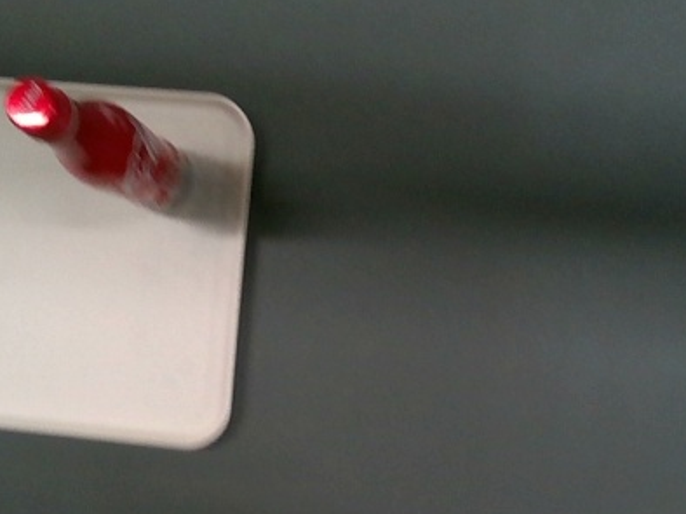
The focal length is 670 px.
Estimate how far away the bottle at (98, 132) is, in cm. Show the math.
True span ≈ 4.7 cm
Opposite edges: (77, 177), (112, 105)
Span in pixels = sqrt((112 - 77)^2 + (177 - 105)^2) = 80 px
Distance from the camera = focal length * true span / span in pixels = 670 * 4.7 / 80 = 39.4 cm
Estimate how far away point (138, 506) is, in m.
0.529
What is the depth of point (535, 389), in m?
0.515
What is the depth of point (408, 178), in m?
0.510
